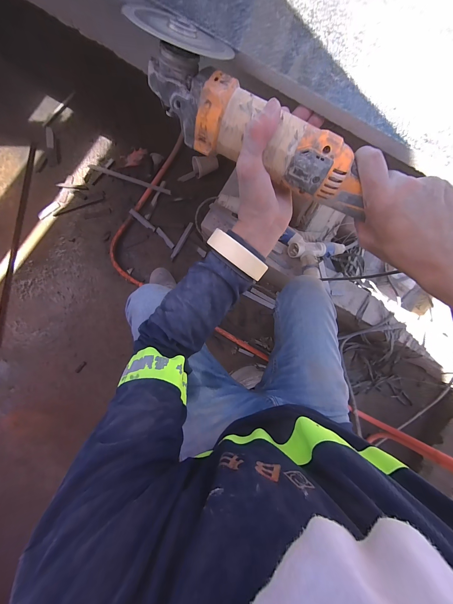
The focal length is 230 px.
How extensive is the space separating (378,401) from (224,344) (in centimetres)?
68.1

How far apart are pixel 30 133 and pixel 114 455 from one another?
57.50 inches

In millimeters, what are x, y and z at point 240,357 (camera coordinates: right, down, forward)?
(59, 228, 973)

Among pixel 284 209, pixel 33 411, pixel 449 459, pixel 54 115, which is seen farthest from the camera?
pixel 54 115

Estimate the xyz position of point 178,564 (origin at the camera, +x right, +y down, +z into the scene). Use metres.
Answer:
(-0.029, 0.160, 0.143)

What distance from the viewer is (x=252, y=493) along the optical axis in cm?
18.9

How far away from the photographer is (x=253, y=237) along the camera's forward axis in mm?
294

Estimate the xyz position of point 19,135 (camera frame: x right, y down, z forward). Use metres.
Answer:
(-0.917, -0.739, 1.039)

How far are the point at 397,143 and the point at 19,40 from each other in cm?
145.6

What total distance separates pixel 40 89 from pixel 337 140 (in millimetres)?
1404

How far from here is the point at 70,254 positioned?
968 mm

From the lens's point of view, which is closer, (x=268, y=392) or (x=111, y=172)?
(x=268, y=392)

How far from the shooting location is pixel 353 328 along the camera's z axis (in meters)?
0.86

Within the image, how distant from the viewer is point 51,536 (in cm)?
15.9

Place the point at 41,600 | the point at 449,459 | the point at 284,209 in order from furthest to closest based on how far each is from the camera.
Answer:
the point at 449,459, the point at 284,209, the point at 41,600

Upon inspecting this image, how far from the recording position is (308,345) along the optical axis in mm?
490

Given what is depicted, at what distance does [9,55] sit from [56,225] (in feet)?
2.15

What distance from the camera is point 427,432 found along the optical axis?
3.040 ft

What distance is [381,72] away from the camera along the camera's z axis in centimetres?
25.4

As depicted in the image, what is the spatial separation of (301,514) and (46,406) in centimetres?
113.6

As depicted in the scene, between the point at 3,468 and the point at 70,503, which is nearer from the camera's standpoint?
the point at 70,503

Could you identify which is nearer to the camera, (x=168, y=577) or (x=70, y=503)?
(x=168, y=577)

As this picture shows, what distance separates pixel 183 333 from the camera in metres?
0.33
